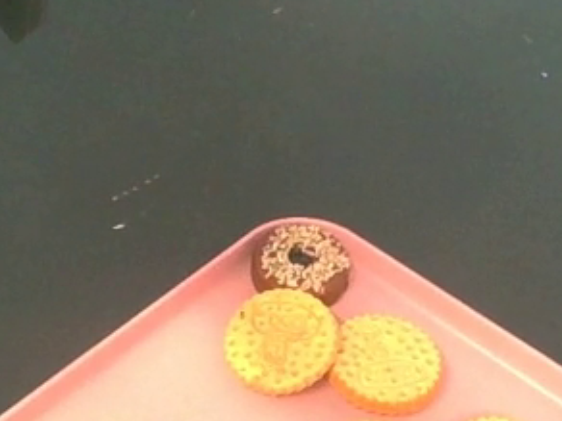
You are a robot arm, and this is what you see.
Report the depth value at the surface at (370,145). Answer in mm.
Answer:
475 millimeters
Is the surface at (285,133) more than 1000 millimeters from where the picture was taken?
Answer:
nope
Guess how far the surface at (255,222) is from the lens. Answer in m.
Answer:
0.420 meters
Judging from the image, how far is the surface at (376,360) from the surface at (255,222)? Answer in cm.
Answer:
10.4 centimeters
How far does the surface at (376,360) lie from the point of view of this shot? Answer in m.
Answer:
0.350 meters
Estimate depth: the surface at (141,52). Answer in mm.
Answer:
523 millimeters
